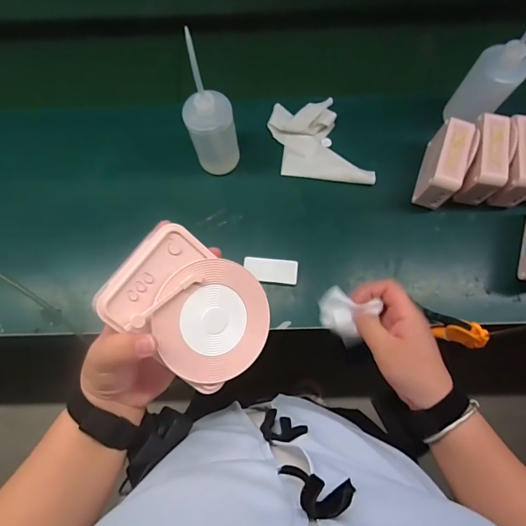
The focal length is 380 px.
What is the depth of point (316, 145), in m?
0.701
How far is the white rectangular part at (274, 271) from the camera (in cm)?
66.4
